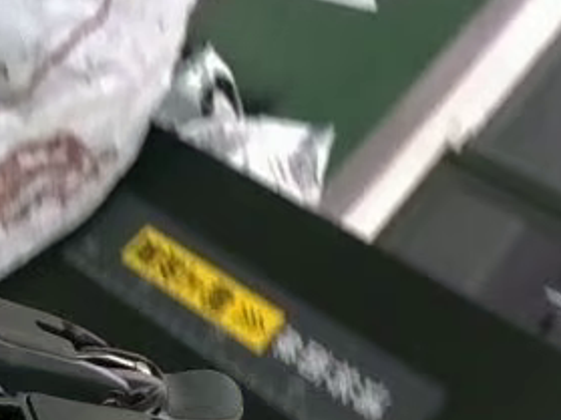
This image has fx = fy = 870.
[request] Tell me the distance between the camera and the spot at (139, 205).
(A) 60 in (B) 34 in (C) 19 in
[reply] (C) 19 in
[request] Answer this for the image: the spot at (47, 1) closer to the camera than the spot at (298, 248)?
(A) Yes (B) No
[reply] (A) Yes
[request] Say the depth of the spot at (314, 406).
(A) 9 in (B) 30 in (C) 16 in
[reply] (C) 16 in
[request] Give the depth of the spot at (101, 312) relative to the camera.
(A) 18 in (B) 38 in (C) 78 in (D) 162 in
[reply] (A) 18 in
